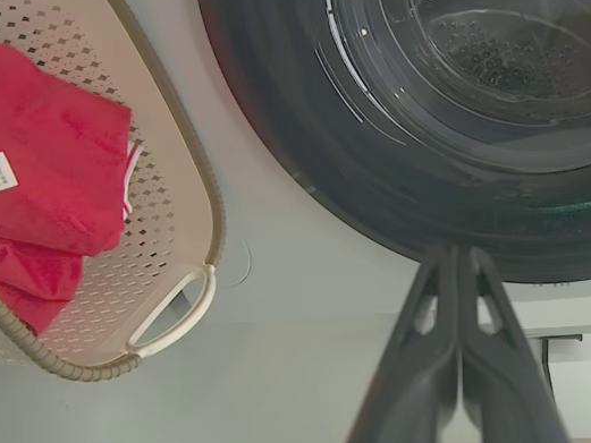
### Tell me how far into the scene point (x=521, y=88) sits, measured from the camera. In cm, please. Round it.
about 45 cm

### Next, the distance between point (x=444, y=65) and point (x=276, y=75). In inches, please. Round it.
about 6 in

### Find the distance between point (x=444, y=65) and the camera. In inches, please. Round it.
about 19 in

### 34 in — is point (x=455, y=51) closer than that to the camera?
yes

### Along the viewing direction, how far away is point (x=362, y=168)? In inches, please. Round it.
about 19 in

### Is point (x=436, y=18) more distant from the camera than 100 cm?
no

